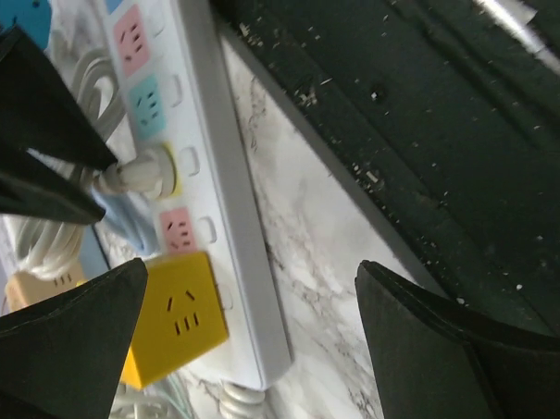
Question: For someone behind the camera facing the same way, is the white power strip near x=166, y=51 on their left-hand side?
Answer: Yes.

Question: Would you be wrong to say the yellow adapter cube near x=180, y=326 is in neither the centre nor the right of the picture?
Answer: No.

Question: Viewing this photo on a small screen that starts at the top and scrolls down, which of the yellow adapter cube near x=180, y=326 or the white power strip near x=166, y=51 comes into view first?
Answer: The white power strip.

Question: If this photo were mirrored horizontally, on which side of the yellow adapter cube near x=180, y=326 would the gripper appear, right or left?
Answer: Left.

